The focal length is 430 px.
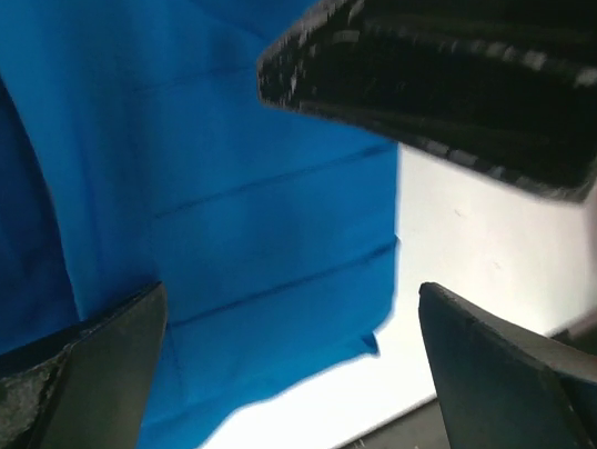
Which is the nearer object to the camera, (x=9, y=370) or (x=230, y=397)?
(x=9, y=370)

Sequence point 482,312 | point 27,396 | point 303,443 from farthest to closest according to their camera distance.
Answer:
1. point 303,443
2. point 482,312
3. point 27,396

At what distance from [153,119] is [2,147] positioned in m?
0.051

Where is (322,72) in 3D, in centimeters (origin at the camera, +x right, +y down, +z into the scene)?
(0.5, -3.4, 9.9)

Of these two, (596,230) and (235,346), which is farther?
(596,230)

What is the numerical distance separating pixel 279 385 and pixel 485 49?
0.196 metres

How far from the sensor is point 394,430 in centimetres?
29.3

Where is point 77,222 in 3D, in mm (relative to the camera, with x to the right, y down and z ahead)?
(-78, -1, 151)

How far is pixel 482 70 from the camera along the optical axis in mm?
83

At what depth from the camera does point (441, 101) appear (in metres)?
0.089

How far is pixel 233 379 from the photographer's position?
0.672 feet

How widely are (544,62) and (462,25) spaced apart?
1.7 cm

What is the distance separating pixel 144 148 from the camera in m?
0.163

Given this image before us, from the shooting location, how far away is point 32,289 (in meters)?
0.154

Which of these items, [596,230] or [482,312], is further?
[596,230]

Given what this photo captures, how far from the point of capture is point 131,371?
11.6 cm

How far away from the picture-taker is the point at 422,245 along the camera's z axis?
0.925ft

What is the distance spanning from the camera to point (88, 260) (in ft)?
0.509

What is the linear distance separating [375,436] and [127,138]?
0.245 meters

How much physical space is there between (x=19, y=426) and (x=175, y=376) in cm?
12.1

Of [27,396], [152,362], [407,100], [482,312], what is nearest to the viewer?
[27,396]

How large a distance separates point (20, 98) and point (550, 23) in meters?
0.145

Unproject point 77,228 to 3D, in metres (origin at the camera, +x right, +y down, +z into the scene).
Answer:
(-0.078, 0.001, 0.151)
